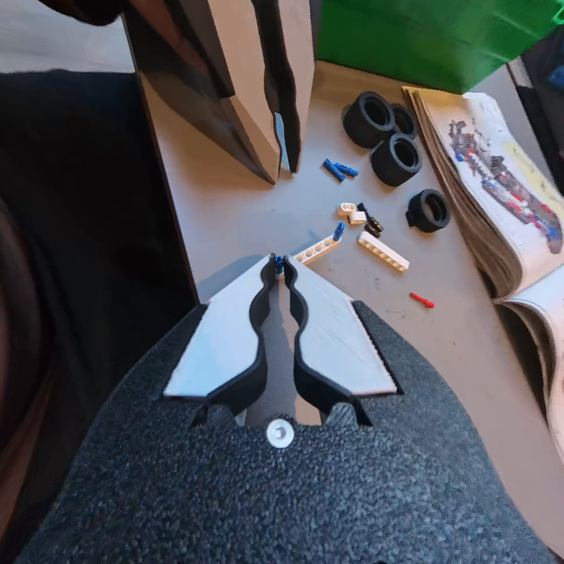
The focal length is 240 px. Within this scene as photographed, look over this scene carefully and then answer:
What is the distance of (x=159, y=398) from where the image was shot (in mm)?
62

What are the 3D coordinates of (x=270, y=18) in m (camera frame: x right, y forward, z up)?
(-0.006, 0.128, 0.143)

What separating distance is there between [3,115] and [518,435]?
1.852 feet

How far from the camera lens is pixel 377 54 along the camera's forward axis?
241mm

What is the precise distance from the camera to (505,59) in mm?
275

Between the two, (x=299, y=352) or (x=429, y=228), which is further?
(x=429, y=228)

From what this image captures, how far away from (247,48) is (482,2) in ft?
0.81

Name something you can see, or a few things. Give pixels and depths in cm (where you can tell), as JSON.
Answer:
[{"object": "white holed beam", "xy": [317, 249], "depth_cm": 17.1}, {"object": "blue pin", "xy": [279, 261]}, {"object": "grey table", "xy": [457, 351], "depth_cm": 22.5}, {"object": "green box", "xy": [427, 39], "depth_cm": 23.4}, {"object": "open instruction booklet", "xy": [503, 189], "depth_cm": 27.7}]

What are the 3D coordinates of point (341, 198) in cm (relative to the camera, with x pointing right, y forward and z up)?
(5.2, 20.9, 7.4)

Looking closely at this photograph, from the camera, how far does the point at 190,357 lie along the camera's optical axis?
0.07 meters

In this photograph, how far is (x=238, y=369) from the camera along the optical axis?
0.227 feet

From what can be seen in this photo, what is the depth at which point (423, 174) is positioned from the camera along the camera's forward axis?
261 mm

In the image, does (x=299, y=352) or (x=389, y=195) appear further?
(x=389, y=195)

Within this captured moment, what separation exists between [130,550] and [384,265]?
21.7 cm

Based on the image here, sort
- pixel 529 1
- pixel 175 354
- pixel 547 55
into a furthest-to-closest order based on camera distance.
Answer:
pixel 547 55 → pixel 529 1 → pixel 175 354

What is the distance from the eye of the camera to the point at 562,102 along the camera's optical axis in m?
0.41

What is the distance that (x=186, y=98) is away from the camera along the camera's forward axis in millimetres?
173

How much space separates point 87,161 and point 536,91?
722 millimetres
